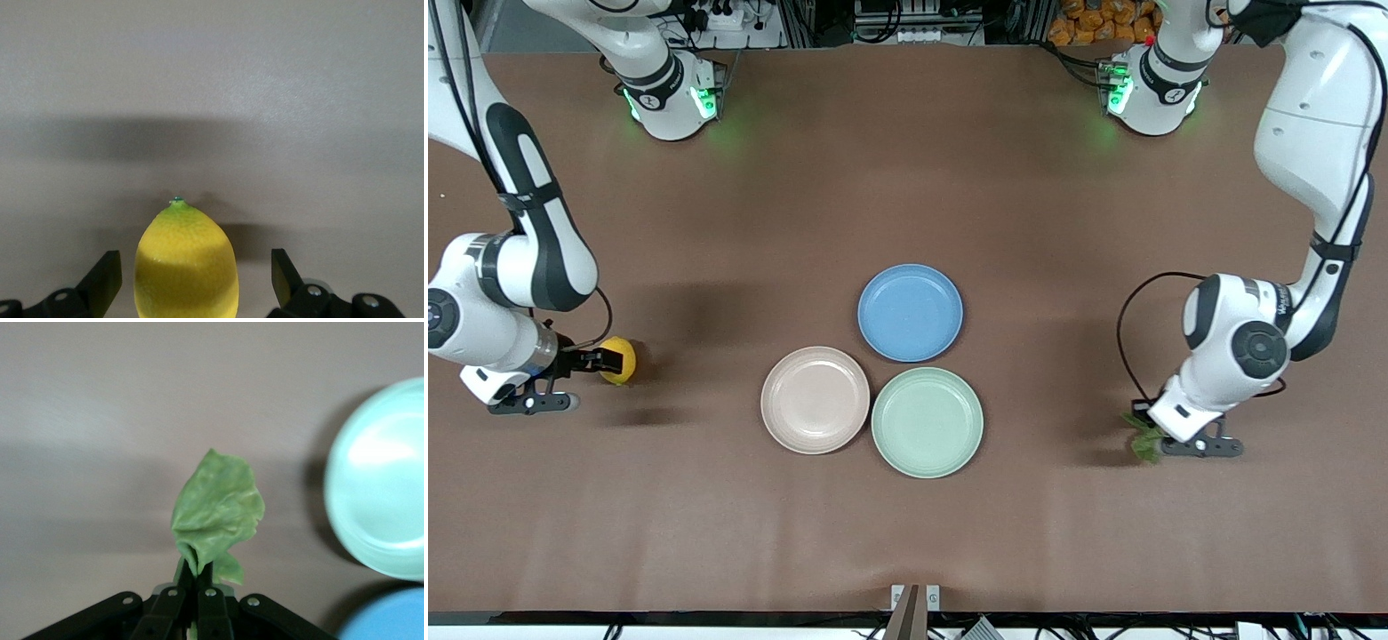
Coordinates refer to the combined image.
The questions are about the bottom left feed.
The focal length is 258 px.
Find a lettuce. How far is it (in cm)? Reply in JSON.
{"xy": [217, 512], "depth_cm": 13.7}
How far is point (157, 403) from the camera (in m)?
0.248
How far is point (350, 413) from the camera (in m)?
0.259
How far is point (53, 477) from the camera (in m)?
0.250
